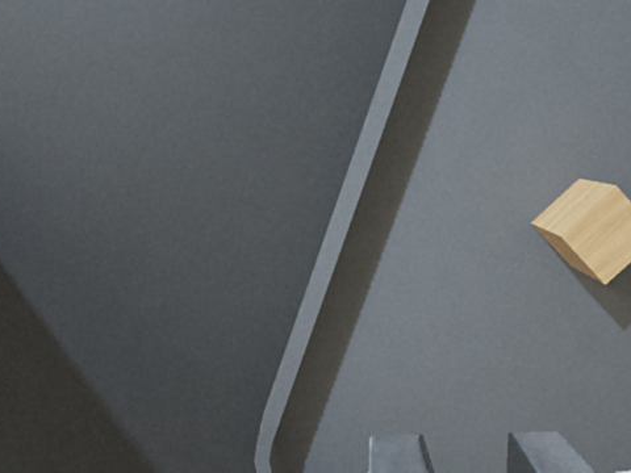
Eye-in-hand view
**Question:** Please estimate how far the surface at (x=291, y=122) lies ahead of the gripper tips along its pointing axis.
1: 24.6 cm 2: 12.7 cm 3: 92.1 cm 4: 47.6 cm
**Answer:** 2

**Question:** Distance the end effector must still advance to come level with the tray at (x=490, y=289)?
1: 12.7 cm 2: 27.1 cm
**Answer:** 1

**Question:** In the wrist-mounted camera's picture, how far above or below the tool's aim does the block appear?
1: down 2.8 cm 2: up 2.8 cm
**Answer:** 2

**Question:** Give the end-effector-frame move to the surface at (x=575, y=150), all three parts.
1: left 7.3 cm, up 5.6 cm, forward 12.6 cm 2: right 7.3 cm, up 5.6 cm, forward 12.6 cm 3: right 7.3 cm, down 5.6 cm, forward 12.6 cm 4: left 7.3 cm, down 5.6 cm, forward 12.6 cm
**Answer:** 2

